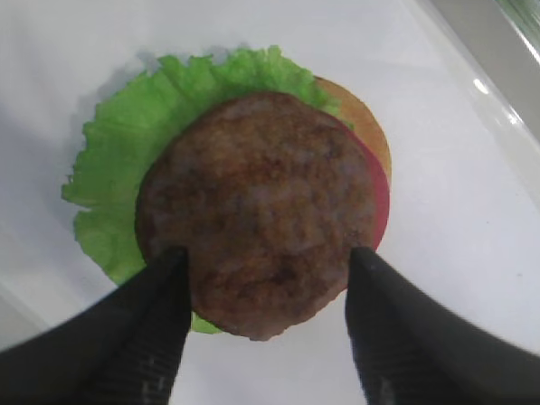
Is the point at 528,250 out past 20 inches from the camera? nope
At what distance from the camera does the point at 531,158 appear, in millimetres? The camera is 219 millimetres from the point at 531,158.
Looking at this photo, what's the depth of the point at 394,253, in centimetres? Roughly 22.1 centimetres from the viewpoint.
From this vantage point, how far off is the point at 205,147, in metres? Approximately 0.159 metres.
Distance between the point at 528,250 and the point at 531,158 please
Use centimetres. About 4.8 centimetres apart.
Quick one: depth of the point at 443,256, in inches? It's about 8.8 inches away.
